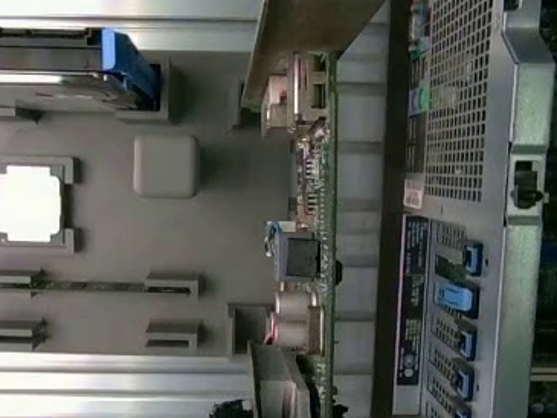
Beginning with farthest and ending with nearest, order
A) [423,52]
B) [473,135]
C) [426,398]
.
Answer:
[426,398], [423,52], [473,135]

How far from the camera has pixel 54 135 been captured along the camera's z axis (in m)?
0.40

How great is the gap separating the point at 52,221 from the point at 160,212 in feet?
0.24

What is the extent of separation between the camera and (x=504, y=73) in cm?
26.3

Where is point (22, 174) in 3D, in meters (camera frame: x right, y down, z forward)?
(-0.168, -0.023, 0.387)

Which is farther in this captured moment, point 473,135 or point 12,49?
point 473,135

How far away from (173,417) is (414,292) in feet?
0.64

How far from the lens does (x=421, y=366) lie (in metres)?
0.42

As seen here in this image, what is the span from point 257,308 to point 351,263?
0.251 ft

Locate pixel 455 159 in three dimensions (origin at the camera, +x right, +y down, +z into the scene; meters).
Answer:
(0.091, -0.025, 0.318)

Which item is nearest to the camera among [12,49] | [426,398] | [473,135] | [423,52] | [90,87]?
[12,49]

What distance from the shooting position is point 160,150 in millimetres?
270

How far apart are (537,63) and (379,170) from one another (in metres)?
0.17

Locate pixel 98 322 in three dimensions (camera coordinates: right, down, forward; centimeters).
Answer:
(-12.7, 8.0, 41.2)

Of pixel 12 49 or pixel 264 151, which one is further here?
pixel 264 151

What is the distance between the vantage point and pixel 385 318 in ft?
1.36

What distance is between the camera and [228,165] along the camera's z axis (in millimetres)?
412

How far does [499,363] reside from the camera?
0.26m

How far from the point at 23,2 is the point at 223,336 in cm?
26.5

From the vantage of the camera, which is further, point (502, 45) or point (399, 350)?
point (399, 350)

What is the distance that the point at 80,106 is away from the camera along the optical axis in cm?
35.5

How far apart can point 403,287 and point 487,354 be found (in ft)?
0.47

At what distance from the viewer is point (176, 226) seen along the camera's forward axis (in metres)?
0.41
